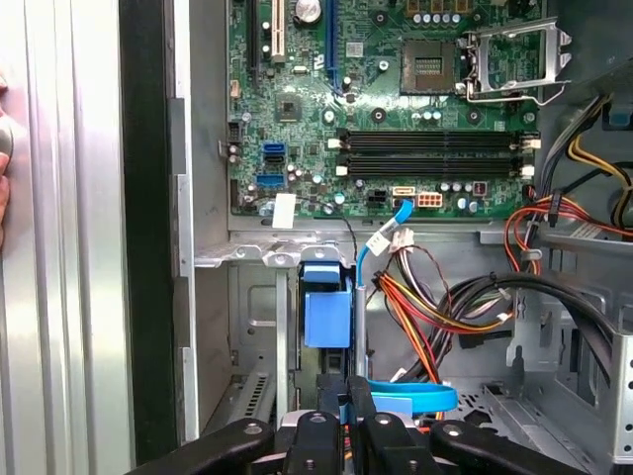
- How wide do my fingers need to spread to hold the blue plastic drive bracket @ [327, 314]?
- 0.021 metres
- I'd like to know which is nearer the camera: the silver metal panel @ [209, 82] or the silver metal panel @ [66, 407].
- the silver metal panel @ [209, 82]
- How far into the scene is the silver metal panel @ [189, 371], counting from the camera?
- 0.176 metres
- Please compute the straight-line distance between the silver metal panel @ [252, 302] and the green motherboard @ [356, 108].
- 0.183 metres
